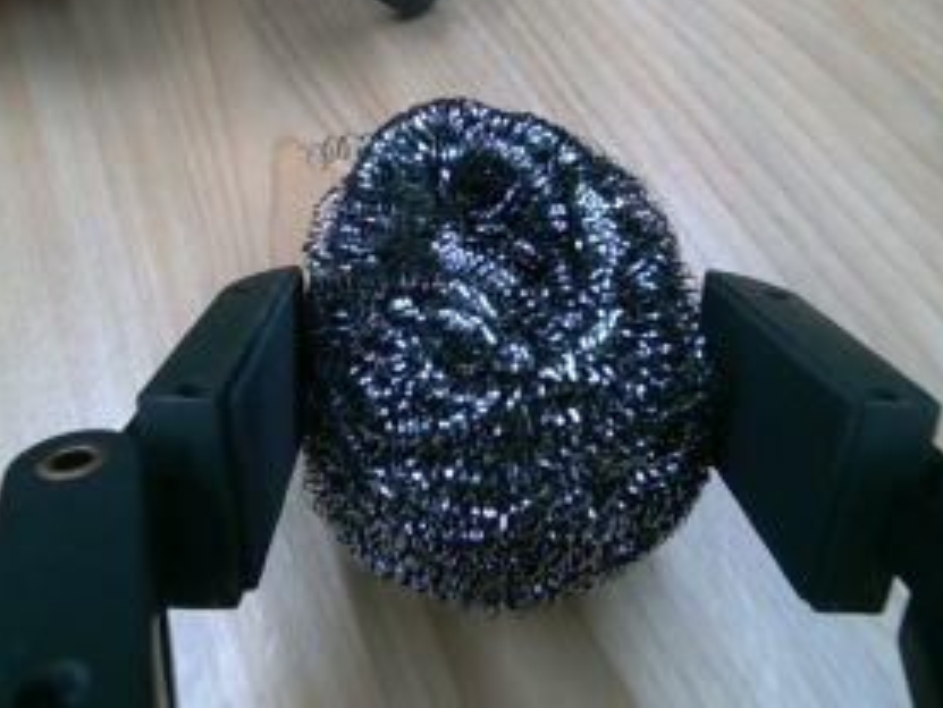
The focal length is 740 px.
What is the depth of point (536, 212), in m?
0.08
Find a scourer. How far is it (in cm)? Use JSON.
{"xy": [515, 386], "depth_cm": 7.4}
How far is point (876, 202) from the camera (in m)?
0.15
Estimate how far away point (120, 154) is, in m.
0.16
